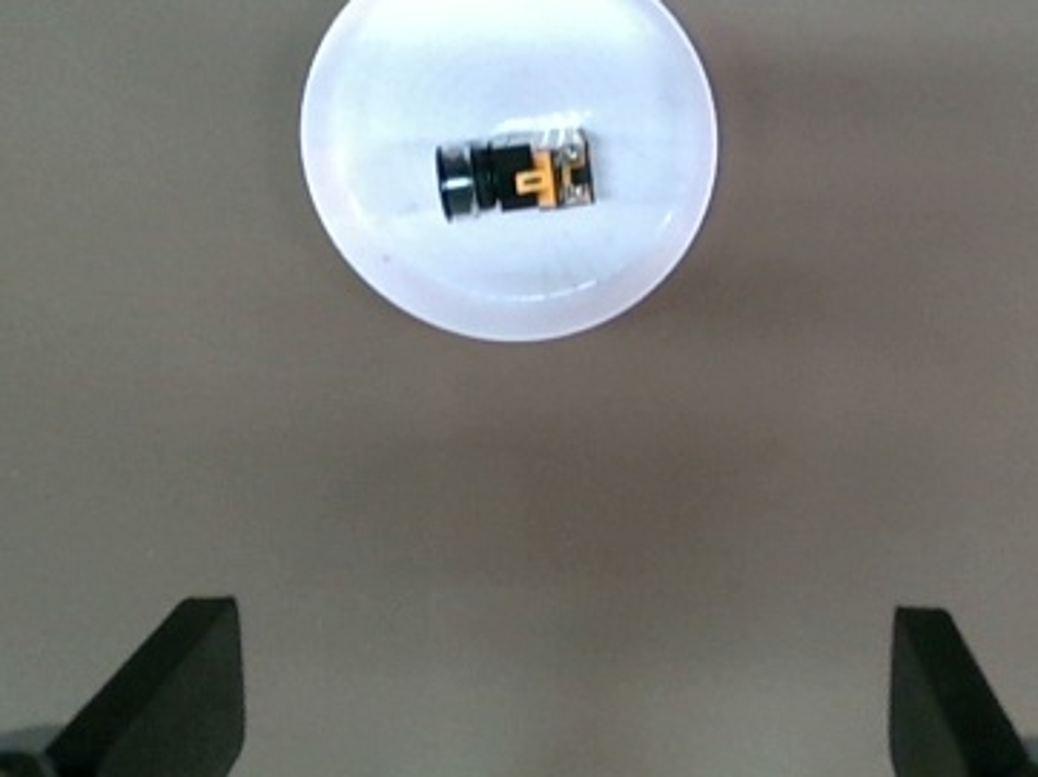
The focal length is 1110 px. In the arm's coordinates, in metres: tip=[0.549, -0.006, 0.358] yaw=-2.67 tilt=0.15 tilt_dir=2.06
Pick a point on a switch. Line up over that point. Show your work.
Switch: pixel (514, 179)
Where the gripper would land: (614, 151)
Offset right in the picture ≈ -0.043 m
Offset up in the picture ≈ -0.004 m
Picture right, in the arm's axes = (cos(yaw), sin(yaw)) = (cos(-2.67), sin(-2.67)) = (-0.891, -0.454)
Picture up, in the arm's axes = (-sin(yaw), cos(yaw)) = (0.454, -0.891)
Move = offset right × picture right + offset up × picture up = -0.043 × (-0.891, -0.454) + (-0.004) × (0.454, -0.891) = (0.036, 0.023) m
Goal = tip + move = (0.549, -0.006) + (0.036, 0.023) = (0.585, 0.017) m
Distance to move = √(0.036² + 0.023²) = 0.043 m
Lined up to begin with (within 0.02 m)? 0.043 ≥ 0.02, so no
